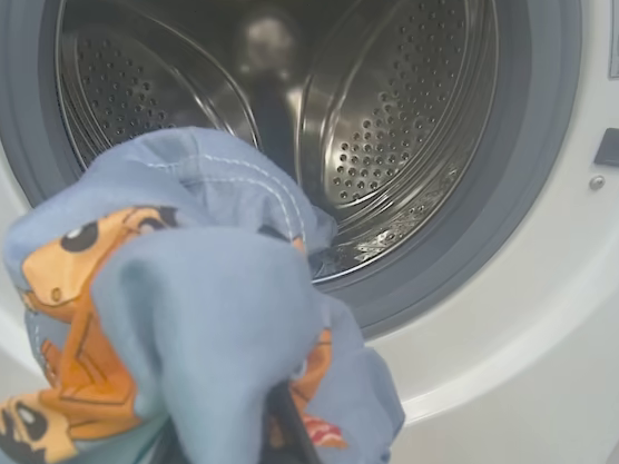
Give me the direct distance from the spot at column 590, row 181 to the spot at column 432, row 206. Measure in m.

0.098 metres

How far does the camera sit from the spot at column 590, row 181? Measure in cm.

37.4 centimetres

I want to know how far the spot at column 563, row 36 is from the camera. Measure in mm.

341 millimetres

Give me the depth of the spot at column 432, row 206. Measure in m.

0.411 metres

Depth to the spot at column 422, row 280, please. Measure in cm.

39.6 centimetres

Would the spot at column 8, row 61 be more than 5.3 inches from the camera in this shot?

yes

